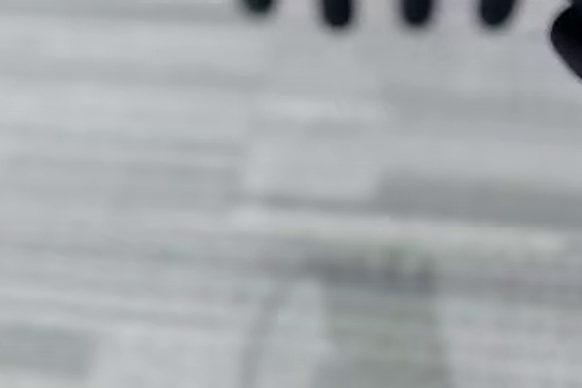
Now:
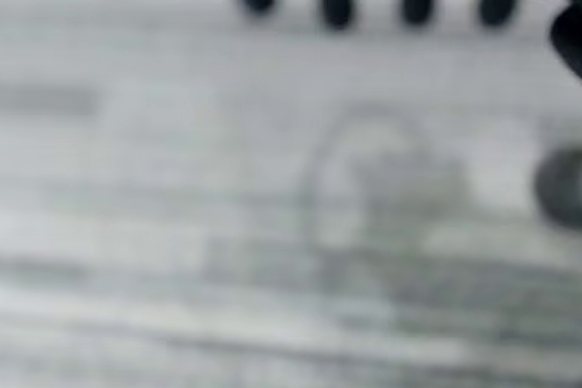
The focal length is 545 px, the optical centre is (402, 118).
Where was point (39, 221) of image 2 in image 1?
out of view
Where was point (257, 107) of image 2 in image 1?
[276, 370]
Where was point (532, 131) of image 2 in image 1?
out of view
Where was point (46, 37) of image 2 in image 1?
[42, 270]
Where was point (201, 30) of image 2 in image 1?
[219, 270]
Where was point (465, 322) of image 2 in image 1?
out of view
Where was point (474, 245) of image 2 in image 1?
out of view
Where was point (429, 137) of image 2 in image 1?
out of view
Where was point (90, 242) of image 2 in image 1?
out of view
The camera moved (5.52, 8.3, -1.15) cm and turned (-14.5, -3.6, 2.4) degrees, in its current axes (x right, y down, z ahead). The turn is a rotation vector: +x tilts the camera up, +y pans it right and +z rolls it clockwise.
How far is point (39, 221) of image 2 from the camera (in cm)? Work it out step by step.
Match in image 1: out of view, so can't triangulate
Estimated depth ≈ 40.2 cm
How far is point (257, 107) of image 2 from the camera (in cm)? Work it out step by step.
Match in image 1: (276, 370)
Lens distortion: small
Without the rotation = (276, 370) rotated by (14.5, 3.6, -2.4) degrees = (327, 219)
Shift in y = 219 − 107 = 112 px
Pixels from centre = 219 − 118 = 101 px
Depth = (focal length × move down − pixels from centre × move ahead) ÷ shift = (545 × 8.3 − 101 × (-1.15)) ÷ 112 = (4523.5 − (-116.15)) ÷ 112 = 4639.65 ÷ 112 = 41.4 cm
